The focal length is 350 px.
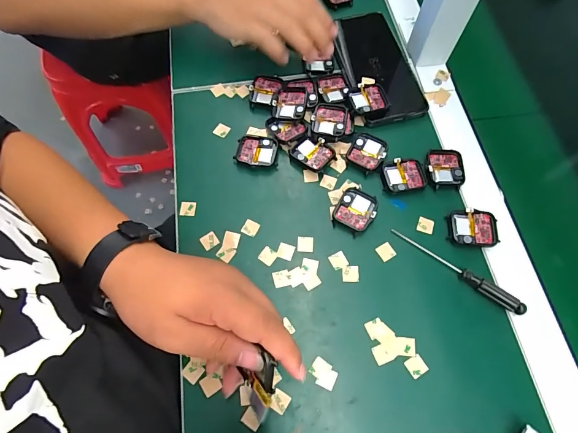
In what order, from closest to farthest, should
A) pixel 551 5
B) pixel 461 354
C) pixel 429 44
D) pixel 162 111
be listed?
pixel 461 354 < pixel 429 44 < pixel 162 111 < pixel 551 5

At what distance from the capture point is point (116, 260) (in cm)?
25.9

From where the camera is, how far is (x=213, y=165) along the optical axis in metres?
0.391

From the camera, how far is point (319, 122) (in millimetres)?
386

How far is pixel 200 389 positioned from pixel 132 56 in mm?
645

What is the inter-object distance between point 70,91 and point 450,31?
2.753ft

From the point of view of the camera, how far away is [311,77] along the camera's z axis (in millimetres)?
421

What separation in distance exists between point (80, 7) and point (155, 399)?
429 millimetres

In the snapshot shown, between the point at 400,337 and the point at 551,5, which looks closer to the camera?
the point at 400,337

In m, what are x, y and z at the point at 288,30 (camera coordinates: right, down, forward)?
(-0.001, -0.196, 0.368)

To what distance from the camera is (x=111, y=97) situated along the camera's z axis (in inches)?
34.27

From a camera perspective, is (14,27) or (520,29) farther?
(520,29)

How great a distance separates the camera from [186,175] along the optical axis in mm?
382

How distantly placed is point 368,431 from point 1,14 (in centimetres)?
60.7

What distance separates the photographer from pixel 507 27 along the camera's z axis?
1.297 m

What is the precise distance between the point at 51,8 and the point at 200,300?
41.2 centimetres

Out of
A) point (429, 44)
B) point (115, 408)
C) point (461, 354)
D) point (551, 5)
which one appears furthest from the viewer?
point (551, 5)

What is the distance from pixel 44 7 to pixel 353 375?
0.528m

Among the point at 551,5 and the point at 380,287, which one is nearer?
the point at 380,287

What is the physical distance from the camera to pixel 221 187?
1.242ft

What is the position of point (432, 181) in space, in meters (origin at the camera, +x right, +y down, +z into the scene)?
(0.150, -0.037, 0.366)

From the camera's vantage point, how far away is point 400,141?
1.355ft

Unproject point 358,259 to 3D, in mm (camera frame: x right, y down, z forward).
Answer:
(68, 42, 342)
